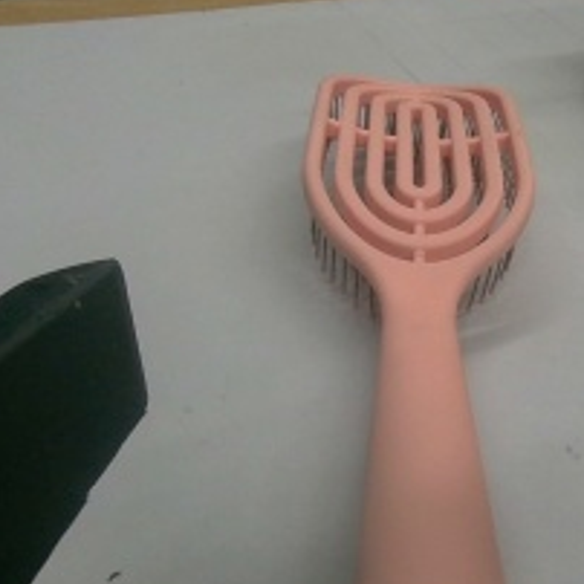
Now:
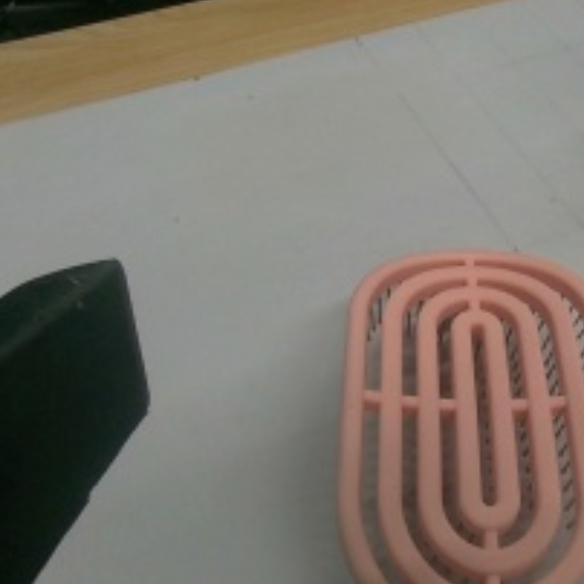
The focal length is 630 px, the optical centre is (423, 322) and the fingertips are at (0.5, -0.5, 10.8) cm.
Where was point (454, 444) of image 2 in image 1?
[394, 159]
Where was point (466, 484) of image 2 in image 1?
[402, 177]
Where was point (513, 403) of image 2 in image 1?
[440, 141]
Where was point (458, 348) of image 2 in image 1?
[400, 117]
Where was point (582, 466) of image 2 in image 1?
[488, 169]
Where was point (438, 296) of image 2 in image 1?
[385, 94]
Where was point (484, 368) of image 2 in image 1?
[419, 123]
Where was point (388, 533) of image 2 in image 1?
[345, 198]
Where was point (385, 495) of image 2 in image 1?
[341, 180]
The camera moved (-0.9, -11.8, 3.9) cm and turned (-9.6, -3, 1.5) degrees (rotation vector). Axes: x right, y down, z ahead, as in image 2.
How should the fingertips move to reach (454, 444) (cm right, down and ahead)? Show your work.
Match in image 1: (394, 159)
Lens distortion: small
Without the rotation = (394, 159) rotated by (9.6, 3, -1.5) degrees = (420, 41)
Parallax in y = 41 - 444 = -403 px
Pixels from centre = 41 - 322 = -281 px
Depth = (focal length × move down - pixels from centre × move ahead) / parallax = (630 × (-11.8) - (-281) × 3.9) / (-403) = (-7434 - (-1095.9)) / (-403) = -6338.1 / (-403) = 15.7 cm
Right of the camera = (x - centre x) × depth / focal length = (454 - 423) × 15.7 / 630 = 0.8 cm
Down from the camera = (y - centre y) × depth / focal length = (444 - 322) × 15.7 / 630 = 3.0 cm
From the fingertips = (right, down, depth) - fingertips = (0.8, 3.0, 15.7) - (0.5, -0.5, 10.8) = (0.3, 3.5, 4.9) cm
Between the fingers? no
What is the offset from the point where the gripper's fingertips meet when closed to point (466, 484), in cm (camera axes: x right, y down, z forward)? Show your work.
Match in image 1: (402, 177)
Lens distortion: small
Without the rotation = (402, 177) rotated by (9.6, 3, -1.5) degrees = (429, 61)
Parallax in y = 61 - 484 = -423 px
Pixels from centre = 61 - 322 = -261 px
Depth = (focal length × move down - pixels from centre × move ahead) / parallax = (630 × (-11.8) - (-261) × 3.9) / (-423) = (-7434 - (-1017.9)) / (-423) = -6416.1 / (-423) = 15.2 cm
Right of the camera = (x - centre x) × depth / focal length = (466 - 423) × 15.2 / 630 = 1.0 cm
Down from the camera = (y - centre y) × depth / focal length = (484 - 322) × 15.2 / 630 = 3.9 cm
From the fingertips = (right, down, depth) - fingertips = (1.0, 3.9, 15.2) - (0.5, -0.5, 10.8) = (0.5, 4.4, 4.4) cm
Between the fingers? no
